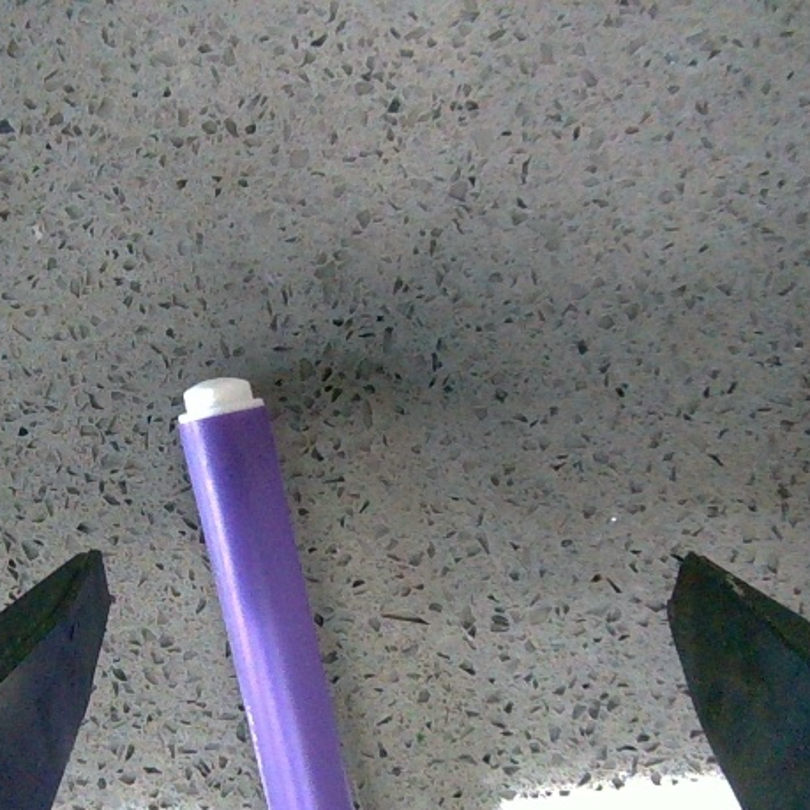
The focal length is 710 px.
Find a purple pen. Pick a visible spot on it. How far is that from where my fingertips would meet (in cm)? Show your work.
Where the fingertips would meet: pixel (379, 582), depth ≈ 10.2 cm
Purple pen: pixel (225, 424), depth ≈ 11.8 cm
Ahead = object depth - fingertip depth = 11.8 - 10.2 = 1.6 cm
Right of the fingertips ≈ -2.4 cm
Down from the fingertips ≈ -2.3 cm
Distance = √(ahead² + right² + down²) = √(1.6² + (-2.4)² + (-2.3)²) = 3.7 cm
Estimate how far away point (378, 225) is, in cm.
12.7
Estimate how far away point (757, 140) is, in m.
0.124
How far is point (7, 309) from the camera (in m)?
0.131
